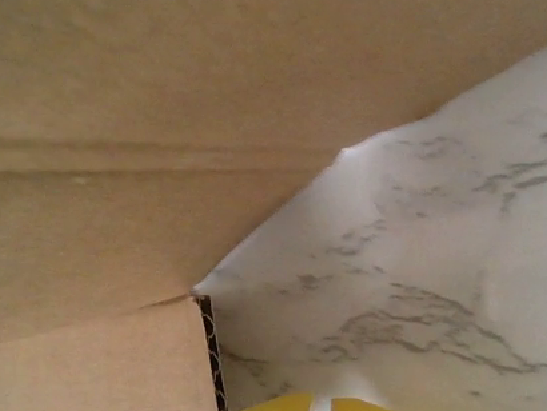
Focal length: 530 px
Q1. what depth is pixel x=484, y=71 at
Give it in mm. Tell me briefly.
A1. It's 83 mm away.

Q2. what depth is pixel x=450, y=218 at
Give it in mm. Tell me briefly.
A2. It's 89 mm away.

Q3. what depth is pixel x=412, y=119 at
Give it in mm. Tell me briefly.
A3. It's 94 mm away.

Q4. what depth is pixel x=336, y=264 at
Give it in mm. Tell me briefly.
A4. It's 106 mm away.

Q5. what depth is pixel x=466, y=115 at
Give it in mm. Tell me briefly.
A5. It's 87 mm away.

